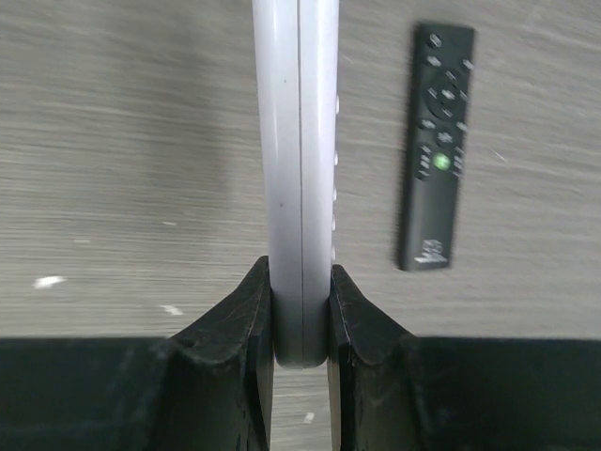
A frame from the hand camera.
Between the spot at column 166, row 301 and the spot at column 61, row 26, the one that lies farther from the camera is the spot at column 166, row 301.
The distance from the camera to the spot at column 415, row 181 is 25.1 centimetres.
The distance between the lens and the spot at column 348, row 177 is 25.0 centimetres.
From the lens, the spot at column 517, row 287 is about 30.9 centimetres away.
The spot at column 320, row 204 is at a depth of 9.6 centimetres.
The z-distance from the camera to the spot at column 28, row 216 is 20.6 centimetres.
